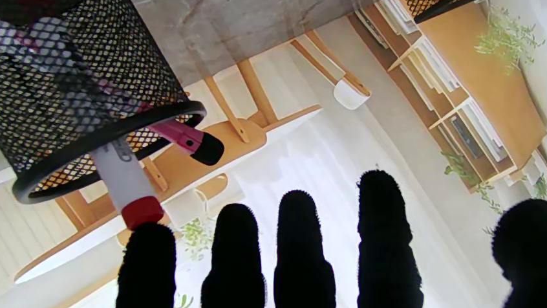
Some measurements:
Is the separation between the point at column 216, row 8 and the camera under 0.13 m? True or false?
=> False
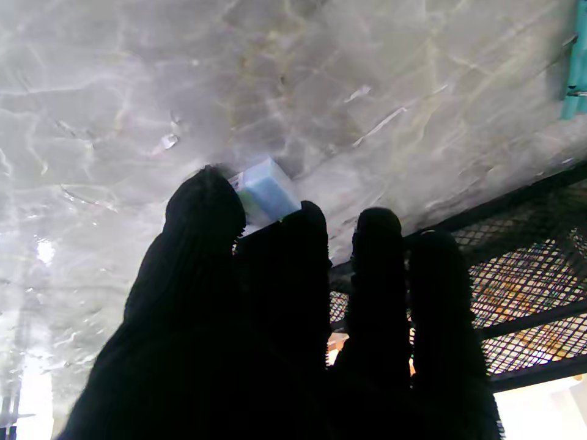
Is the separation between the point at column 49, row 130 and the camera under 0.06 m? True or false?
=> False
